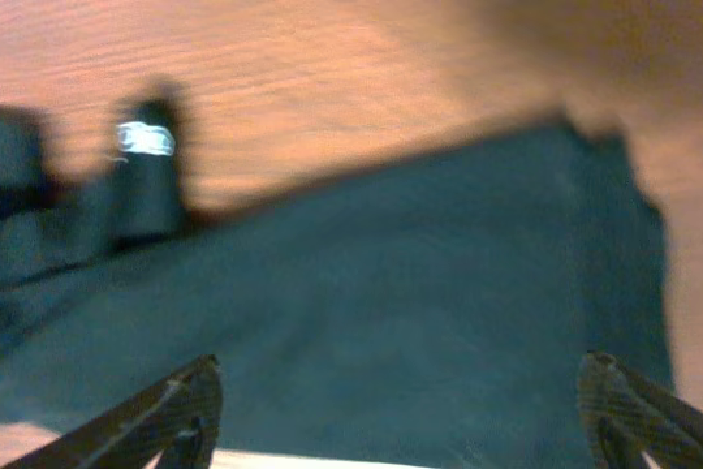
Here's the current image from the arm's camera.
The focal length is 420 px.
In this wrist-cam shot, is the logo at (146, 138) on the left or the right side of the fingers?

left

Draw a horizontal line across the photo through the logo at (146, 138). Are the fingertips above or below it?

below

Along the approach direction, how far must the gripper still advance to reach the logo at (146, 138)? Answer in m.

around 0.198m

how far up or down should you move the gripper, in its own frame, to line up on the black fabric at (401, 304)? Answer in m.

down by 0.073m

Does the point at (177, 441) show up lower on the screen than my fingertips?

yes

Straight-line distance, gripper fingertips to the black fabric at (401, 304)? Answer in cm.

around 15.8cm

